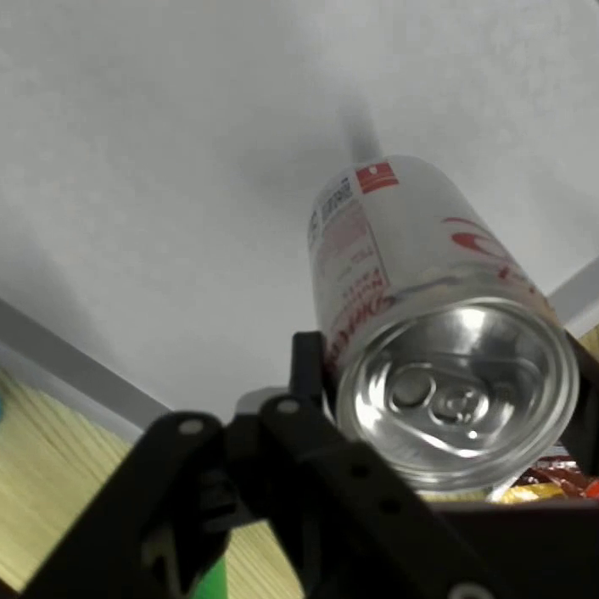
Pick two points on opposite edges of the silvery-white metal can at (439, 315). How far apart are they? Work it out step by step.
True size ≈ 5.5 cm
Edge pixels: (337, 397), (512, 257)
Size in pixels = √((512 - 337)² + (397 - 257)²) = 224 px
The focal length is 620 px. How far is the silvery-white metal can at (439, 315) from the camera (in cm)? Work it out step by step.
Distance from the camera = focal length · true size / size in pixels = 620 · 5.5 / 224 = 15.2 cm
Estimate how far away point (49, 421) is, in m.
0.32
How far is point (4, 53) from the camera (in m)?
0.23
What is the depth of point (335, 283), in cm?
16.1
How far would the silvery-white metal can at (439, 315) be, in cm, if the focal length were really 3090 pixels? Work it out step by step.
Distance from the camera = focal length · true size / size in pixels = 3090 · 5.5 / 224 = 75.9 cm
